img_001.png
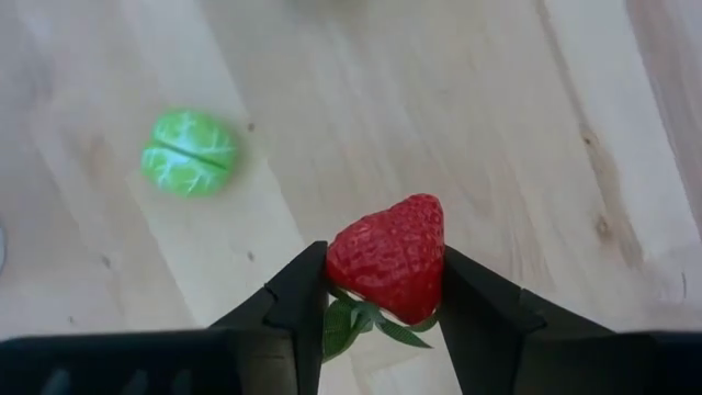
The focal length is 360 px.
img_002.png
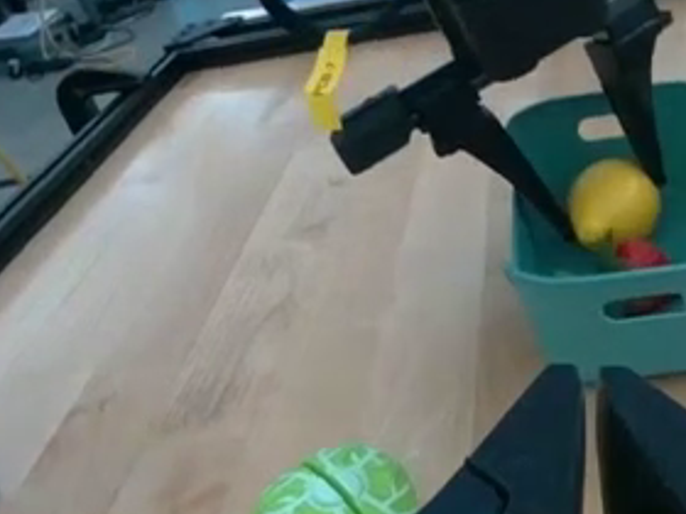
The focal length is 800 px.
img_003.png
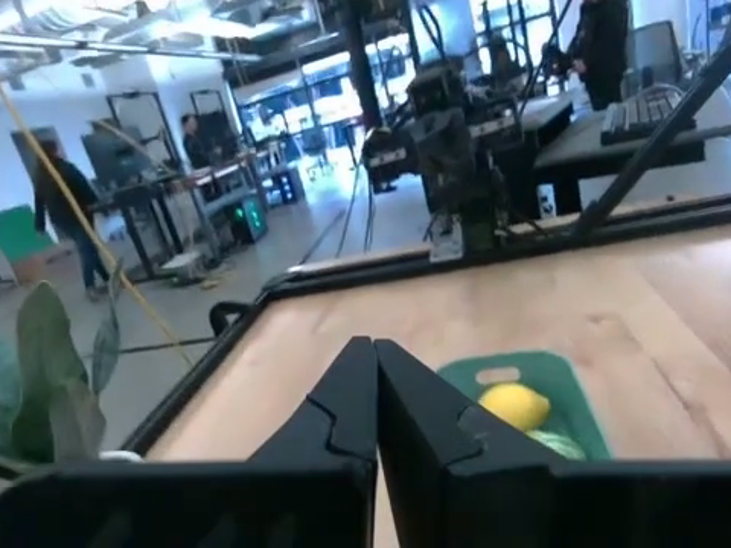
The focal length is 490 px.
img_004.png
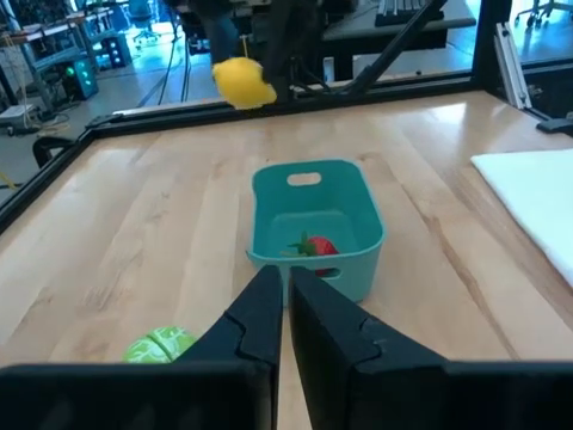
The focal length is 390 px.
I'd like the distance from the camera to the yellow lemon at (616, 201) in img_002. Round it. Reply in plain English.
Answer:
Roughly 0.33 m from the viewpoint.
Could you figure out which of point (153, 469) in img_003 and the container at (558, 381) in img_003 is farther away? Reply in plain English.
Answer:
That's the container at (558, 381) in img_003.
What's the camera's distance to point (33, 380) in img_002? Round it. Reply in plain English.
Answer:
I'd estimate 0.42 m.
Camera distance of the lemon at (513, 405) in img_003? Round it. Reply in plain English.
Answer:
Somewhere near 0.37 m.
